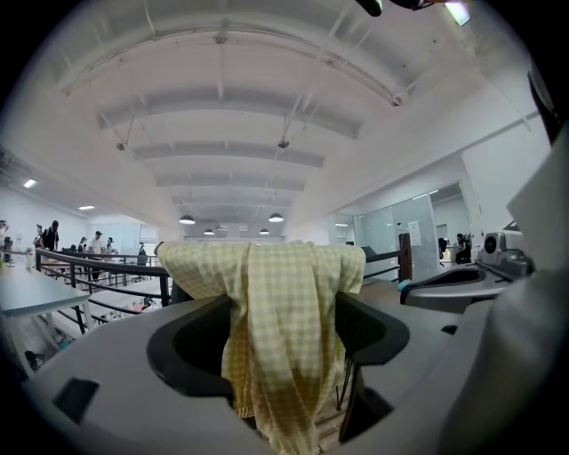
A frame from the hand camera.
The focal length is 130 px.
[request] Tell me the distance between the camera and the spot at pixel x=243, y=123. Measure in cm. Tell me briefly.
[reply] That's 214 centimetres.
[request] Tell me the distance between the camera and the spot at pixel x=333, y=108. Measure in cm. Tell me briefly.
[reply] That's 184 centimetres.
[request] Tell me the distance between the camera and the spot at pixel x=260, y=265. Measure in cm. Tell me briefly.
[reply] That's 9 centimetres.
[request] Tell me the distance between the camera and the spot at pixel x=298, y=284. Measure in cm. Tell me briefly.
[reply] That's 8 centimetres.
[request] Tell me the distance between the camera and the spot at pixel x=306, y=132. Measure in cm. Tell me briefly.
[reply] That's 245 centimetres.
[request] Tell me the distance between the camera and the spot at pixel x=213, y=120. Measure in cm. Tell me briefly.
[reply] That's 196 centimetres.
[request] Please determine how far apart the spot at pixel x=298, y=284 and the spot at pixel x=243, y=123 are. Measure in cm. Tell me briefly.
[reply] I'd say 302 centimetres.
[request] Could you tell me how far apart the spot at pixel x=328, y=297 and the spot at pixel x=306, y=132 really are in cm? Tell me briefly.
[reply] Just about 316 centimetres.
